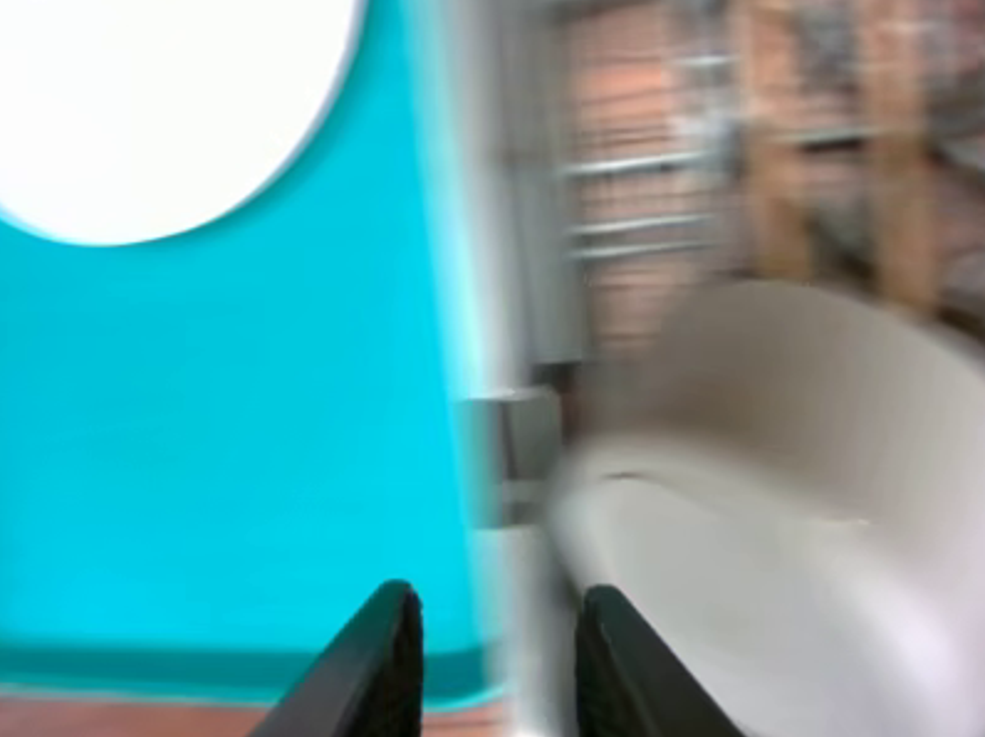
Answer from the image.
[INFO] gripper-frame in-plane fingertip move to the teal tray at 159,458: 5.4 inches to the left; 4.3 inches down.
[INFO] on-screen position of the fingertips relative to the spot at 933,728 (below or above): Above.
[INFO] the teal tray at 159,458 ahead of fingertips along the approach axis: 7.8 inches.
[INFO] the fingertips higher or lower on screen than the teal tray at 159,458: Lower.
